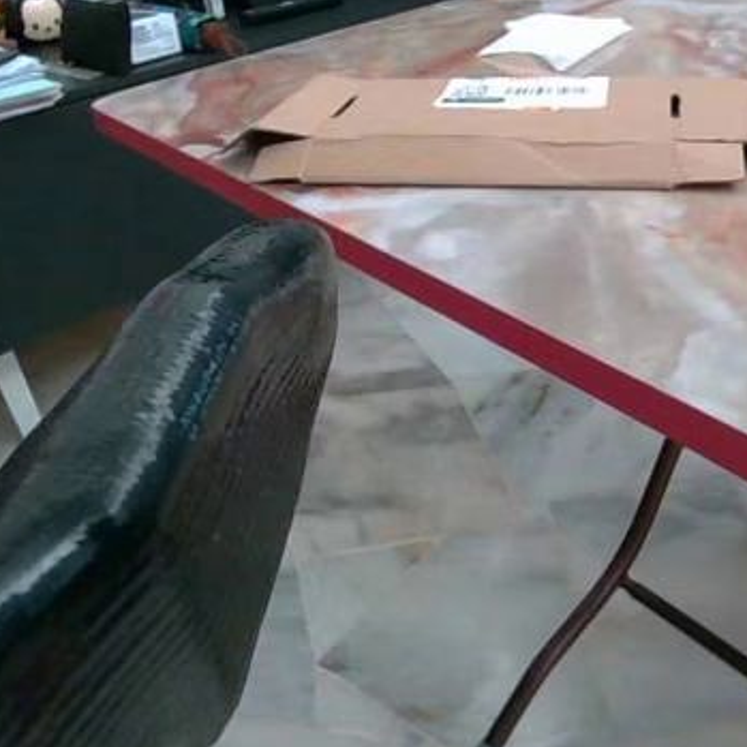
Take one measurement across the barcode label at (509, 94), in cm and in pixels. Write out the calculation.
Physical size: about 9.9 cm
Edge pixels: (441, 94), (606, 94)
Apparent size = 606 - 441 = 165 px
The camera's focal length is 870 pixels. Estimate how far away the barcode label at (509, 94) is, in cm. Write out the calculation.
Distance = focal length * physical size / apparent size = 870 * 9.9 / 165 = 52.2 cm
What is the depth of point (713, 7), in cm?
72.2
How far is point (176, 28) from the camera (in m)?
1.30
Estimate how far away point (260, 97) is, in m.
0.59
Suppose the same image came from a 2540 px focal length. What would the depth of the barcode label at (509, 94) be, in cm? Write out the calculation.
Distance = focal length * physical size / apparent size = 2540 * 9.9 / 165 = 152.4 cm
